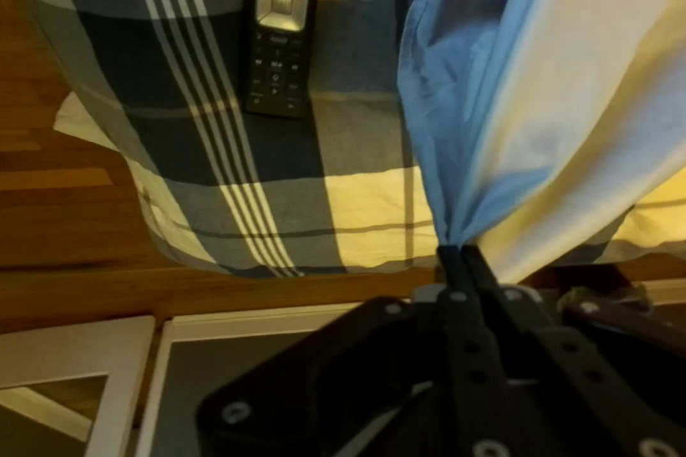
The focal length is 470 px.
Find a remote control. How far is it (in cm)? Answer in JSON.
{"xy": [278, 72], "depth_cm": 35.0}
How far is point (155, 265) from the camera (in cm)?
151.7
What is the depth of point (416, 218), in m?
0.49
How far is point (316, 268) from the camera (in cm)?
55.3
